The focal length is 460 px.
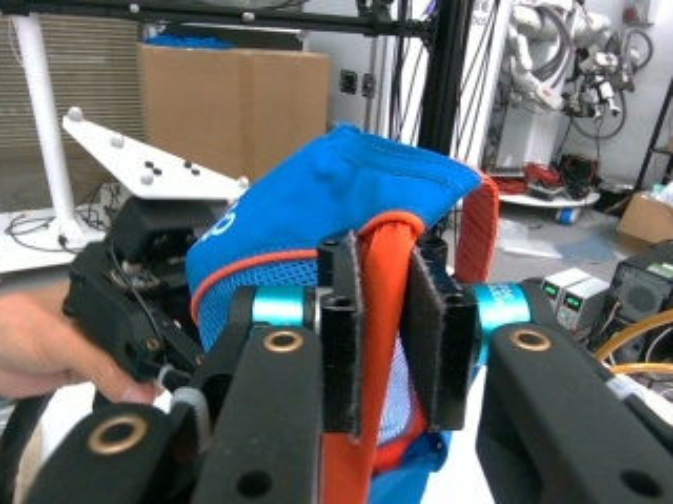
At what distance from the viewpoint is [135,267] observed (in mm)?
225

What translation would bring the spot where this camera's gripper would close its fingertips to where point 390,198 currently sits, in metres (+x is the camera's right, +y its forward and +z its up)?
(0.008, 0.021, 0.022)

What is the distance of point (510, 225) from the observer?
2664 millimetres

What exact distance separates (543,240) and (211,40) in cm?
193.4

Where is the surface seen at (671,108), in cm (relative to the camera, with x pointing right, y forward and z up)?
(203.3, 277.8, 87.5)

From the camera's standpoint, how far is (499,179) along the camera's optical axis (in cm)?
286.8

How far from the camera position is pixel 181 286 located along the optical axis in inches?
9.21

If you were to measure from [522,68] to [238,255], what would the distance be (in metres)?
2.783

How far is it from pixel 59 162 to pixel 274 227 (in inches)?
80.72

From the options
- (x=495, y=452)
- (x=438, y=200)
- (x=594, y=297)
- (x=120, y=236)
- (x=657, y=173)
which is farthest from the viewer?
(x=657, y=173)

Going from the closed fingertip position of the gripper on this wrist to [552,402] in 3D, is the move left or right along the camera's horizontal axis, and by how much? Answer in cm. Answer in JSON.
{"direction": "right", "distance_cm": 1.9}

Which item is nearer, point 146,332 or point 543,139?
point 146,332

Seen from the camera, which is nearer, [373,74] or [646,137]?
[373,74]

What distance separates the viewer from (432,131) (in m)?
1.400

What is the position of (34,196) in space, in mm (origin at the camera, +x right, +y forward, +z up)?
(-1480, 2204, 273)

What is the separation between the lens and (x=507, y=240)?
2.473 metres

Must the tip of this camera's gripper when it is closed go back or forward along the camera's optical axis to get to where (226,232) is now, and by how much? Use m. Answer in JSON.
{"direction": "forward", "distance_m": 0.048}

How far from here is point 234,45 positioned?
6.039ft

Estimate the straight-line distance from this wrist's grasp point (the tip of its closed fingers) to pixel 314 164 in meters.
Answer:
0.048

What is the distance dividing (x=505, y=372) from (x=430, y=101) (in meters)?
1.416

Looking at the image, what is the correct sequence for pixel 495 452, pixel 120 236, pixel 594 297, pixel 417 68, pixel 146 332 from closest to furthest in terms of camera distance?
pixel 495 452, pixel 146 332, pixel 120 236, pixel 417 68, pixel 594 297

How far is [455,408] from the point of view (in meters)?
0.086

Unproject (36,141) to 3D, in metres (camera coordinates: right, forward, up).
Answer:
(-1.414, 2.119, 0.521)

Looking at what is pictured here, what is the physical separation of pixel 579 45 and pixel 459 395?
132.13 inches

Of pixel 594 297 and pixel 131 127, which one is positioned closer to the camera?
pixel 594 297

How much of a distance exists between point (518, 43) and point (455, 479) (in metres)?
2.663

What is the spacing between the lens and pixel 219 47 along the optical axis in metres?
1.706
